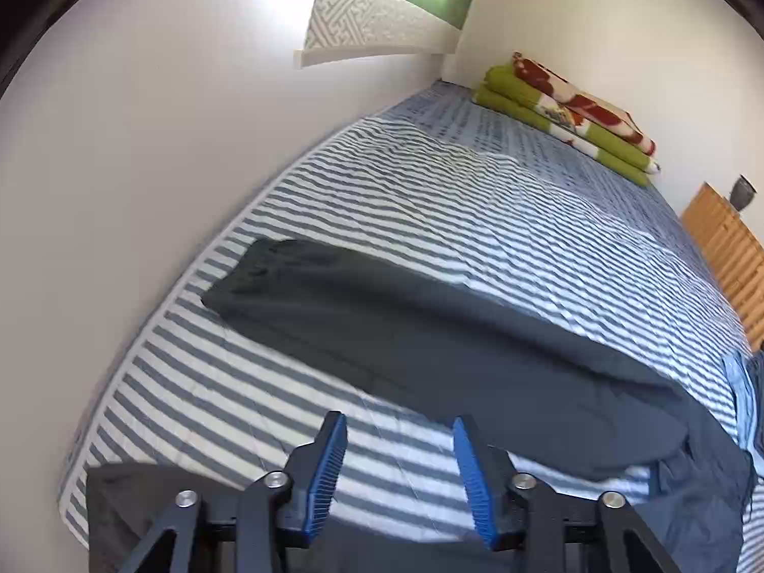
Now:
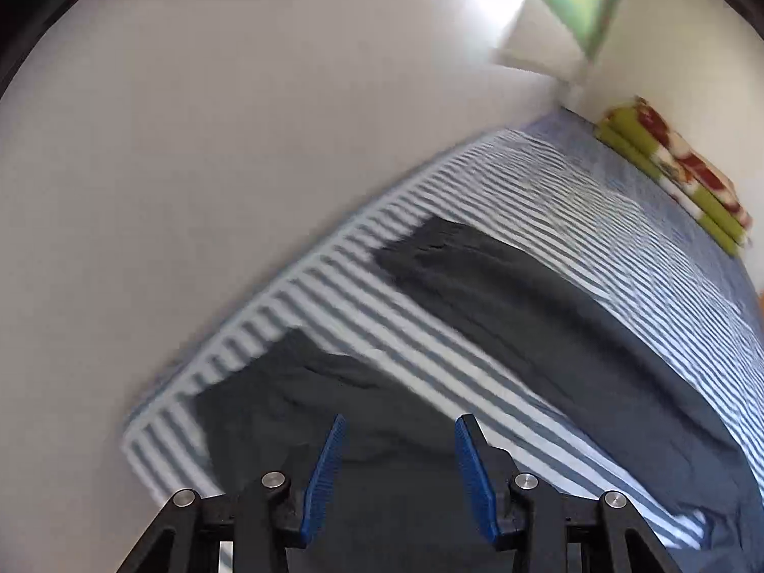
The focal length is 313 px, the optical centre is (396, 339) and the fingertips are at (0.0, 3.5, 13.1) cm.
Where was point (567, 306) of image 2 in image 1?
[396, 294]
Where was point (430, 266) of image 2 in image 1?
[248, 296]
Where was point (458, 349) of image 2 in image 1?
[285, 371]
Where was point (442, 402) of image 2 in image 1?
[276, 429]
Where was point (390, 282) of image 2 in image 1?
[220, 321]
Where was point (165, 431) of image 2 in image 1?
[82, 499]
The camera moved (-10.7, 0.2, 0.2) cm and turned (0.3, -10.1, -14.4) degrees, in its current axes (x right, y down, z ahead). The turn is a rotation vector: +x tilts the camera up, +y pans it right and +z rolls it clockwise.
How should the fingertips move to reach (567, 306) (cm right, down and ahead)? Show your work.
In image 1: (396, 294)
Lens distortion: too large to triangulate
Depth ~ 28.4 cm
Right of the camera ~ 17.4 cm
Down from the camera ~ -3.4 cm
From the fingertips = (right, down, depth) - fingertips = (17.4, -3.4, 28.4) - (0.0, 3.5, 13.1) = (17.4, -6.9, 15.3) cm
If I closed now, would that point be between the fingertips? no
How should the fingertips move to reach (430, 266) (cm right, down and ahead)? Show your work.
In image 1: (248, 296)
Lens distortion: too large to triangulate
Depth ~ 29.0 cm
Right of the camera = (x - centre x) * depth / focal length = (430 - 396) * 29.0 / 313 = 3.2 cm
Down from the camera = (y - centre y) * depth / focal length = (266 - 339) * 29.0 / 313 = -6.8 cm
From the fingertips = (right, down, depth) - fingertips = (3.2, -6.8, 29.0) - (0.0, 3.5, 13.1) = (3.2, -10.3, 15.9) cm
If I closed now, would that point be between the fingertips? no
